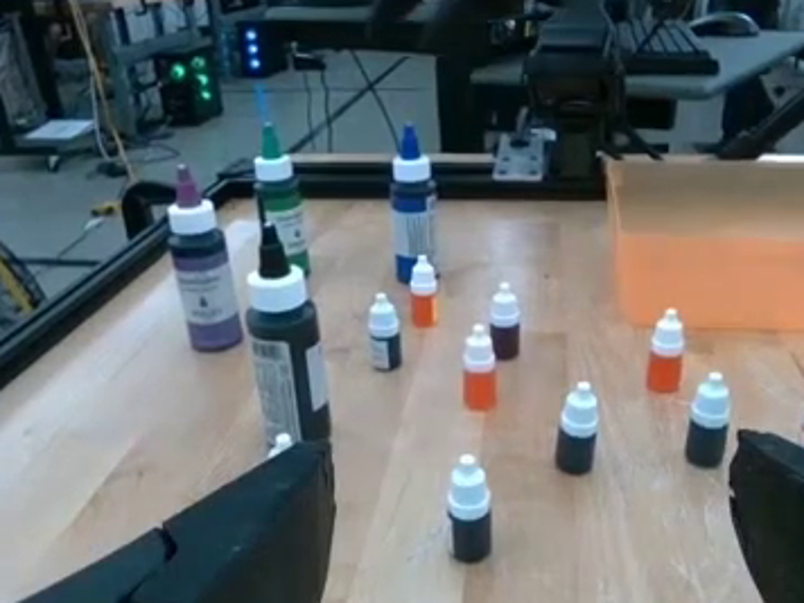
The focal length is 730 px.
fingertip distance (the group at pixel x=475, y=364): 30.4 centimeters
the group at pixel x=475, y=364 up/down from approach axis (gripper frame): 10.6 centimeters down
